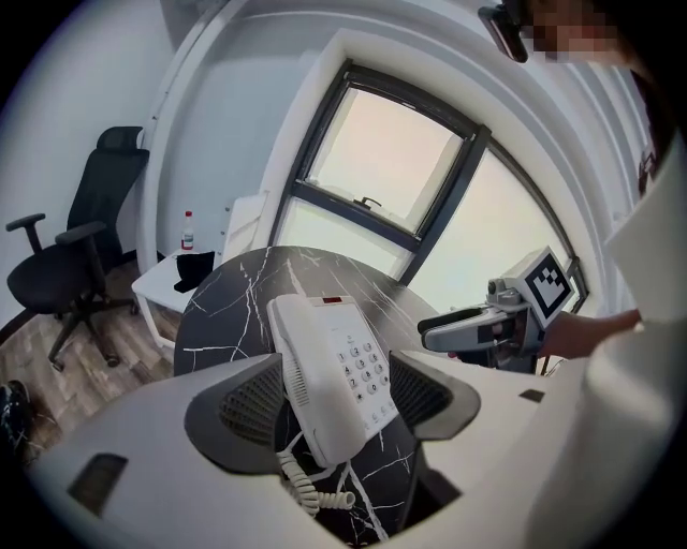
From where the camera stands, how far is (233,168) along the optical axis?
24.87 inches

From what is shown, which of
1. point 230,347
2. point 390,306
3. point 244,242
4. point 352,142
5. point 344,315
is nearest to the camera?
point 230,347

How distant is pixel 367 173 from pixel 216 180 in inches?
34.28

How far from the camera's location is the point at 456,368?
0.056 meters

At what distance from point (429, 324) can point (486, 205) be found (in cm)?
119.0

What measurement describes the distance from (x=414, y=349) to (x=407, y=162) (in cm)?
102.2

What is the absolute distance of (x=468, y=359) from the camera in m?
0.160

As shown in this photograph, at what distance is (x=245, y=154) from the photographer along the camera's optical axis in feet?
1.974

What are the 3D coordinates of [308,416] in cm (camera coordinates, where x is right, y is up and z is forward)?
(-3.3, -14.2, 13.0)

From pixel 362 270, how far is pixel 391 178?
26.05 inches

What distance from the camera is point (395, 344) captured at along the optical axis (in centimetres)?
35.0

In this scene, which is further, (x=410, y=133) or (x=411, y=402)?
(x=410, y=133)

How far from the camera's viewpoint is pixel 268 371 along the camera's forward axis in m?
0.070

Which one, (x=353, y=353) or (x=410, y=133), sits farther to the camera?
(x=410, y=133)

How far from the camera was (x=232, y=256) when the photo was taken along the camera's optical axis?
0.478 m

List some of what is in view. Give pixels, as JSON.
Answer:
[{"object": "cream coiled cord", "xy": [313, 488]}]

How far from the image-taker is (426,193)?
894mm

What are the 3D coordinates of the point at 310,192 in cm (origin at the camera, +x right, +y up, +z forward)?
(-18.9, 50.9, 92.5)
